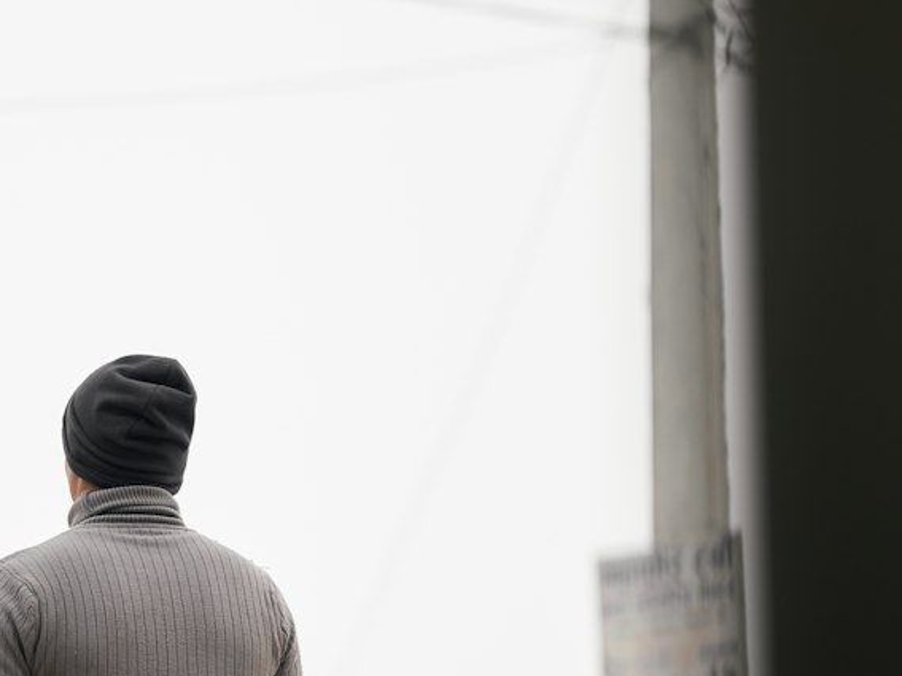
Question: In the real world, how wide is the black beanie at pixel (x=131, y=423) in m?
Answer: 0.21 meters

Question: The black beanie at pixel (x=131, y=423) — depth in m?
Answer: 4.77 meters

